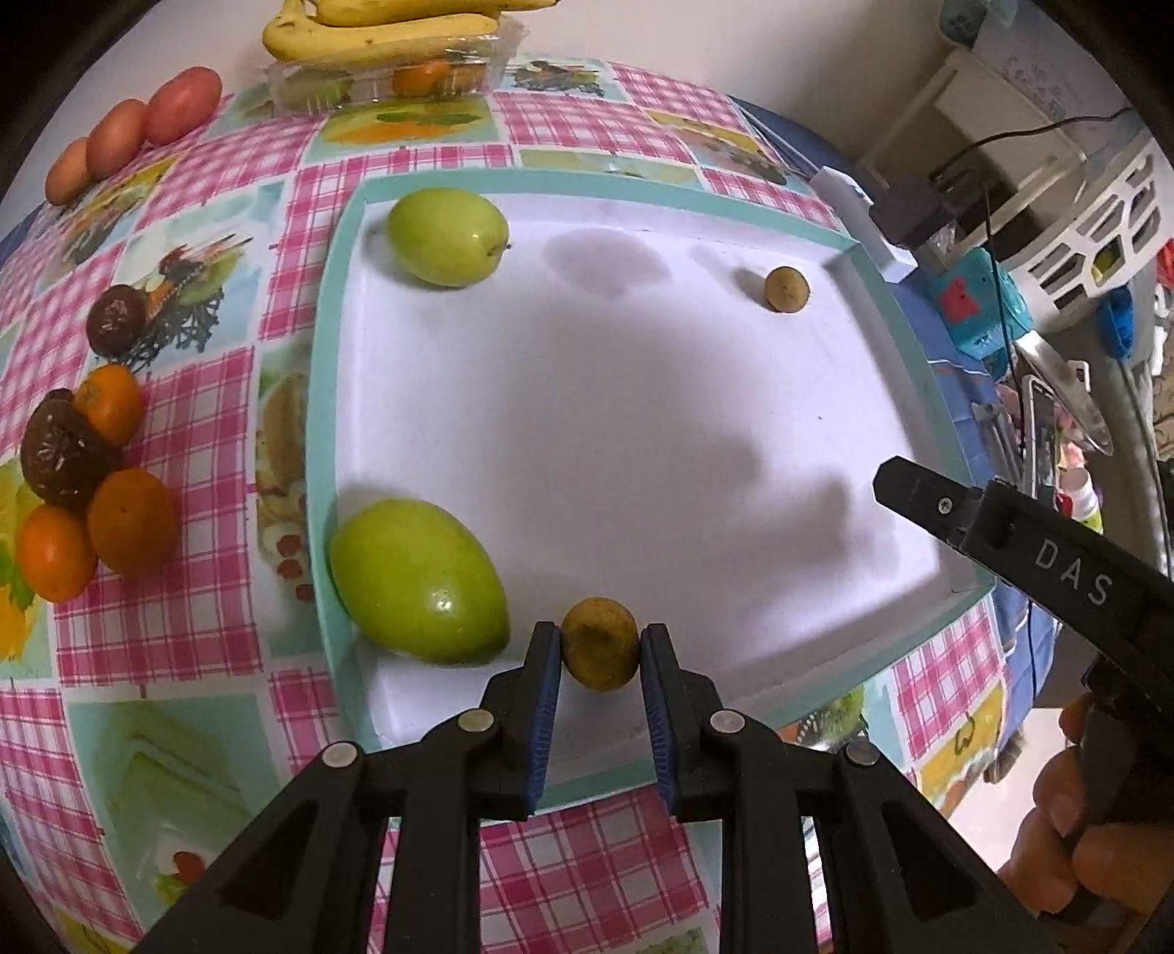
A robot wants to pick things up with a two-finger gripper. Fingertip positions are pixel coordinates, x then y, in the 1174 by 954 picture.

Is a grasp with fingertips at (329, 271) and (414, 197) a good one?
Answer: No

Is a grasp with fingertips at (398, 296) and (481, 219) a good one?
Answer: Yes

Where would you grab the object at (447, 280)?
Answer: [[368, 303], [536, 240]]

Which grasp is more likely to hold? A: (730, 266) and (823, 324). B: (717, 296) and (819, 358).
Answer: A

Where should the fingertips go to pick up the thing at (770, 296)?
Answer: [[745, 270], [810, 329]]

